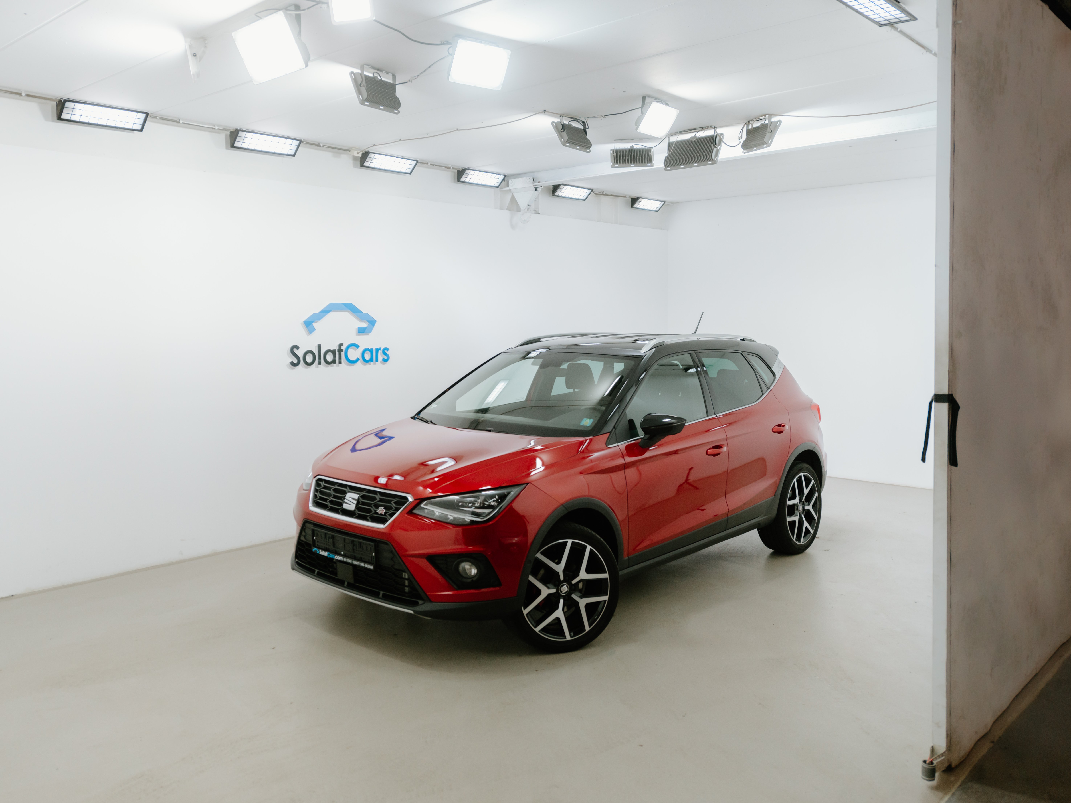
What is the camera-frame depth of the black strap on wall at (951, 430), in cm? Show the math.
Edges: (934, 393), (924, 462)
True span across the line of sight ≈ 21.8 cm
Apparent span = √((934 - 924)² + (462 - 393)²) = 70 px
Focal length ≈ 780 px
Depth = focal length · true span / apparent span = 780 · 21.8 / 70 = 242.9 cm
